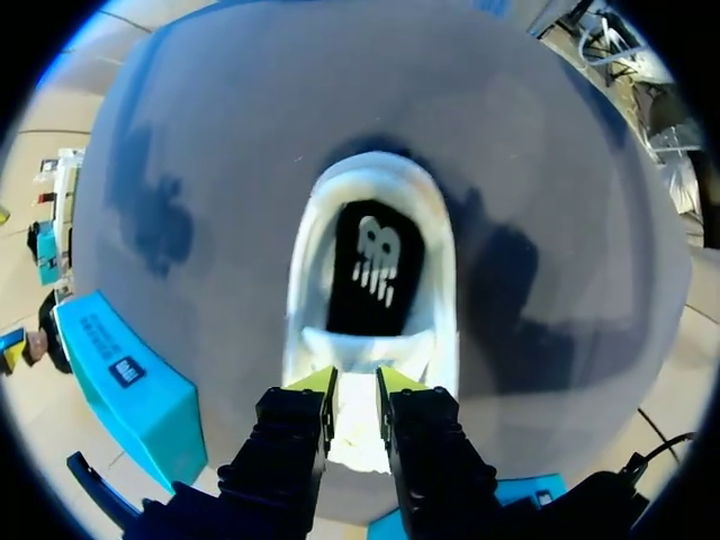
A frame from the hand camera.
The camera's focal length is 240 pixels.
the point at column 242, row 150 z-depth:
19.4 centimeters
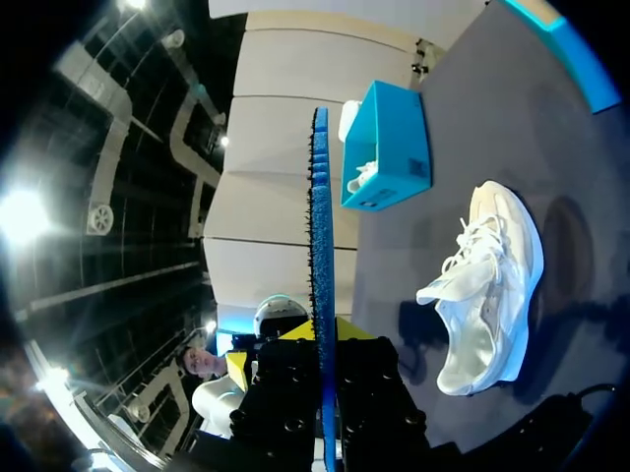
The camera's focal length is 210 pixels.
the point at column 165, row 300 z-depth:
353.5 centimeters
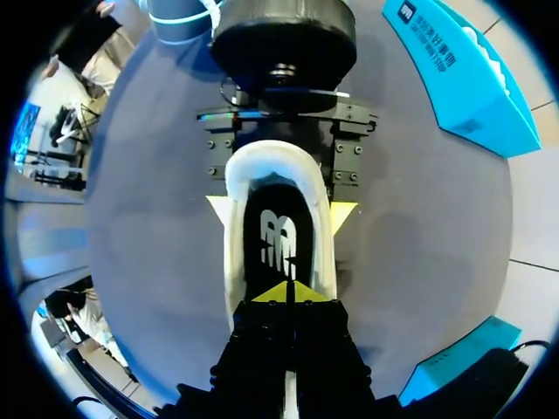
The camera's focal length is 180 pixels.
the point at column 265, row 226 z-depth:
14.4 centimeters
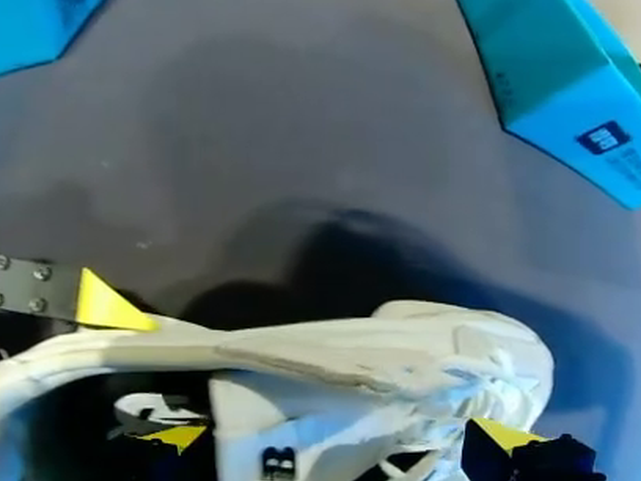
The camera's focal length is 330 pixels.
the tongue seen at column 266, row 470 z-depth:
6.9 centimeters
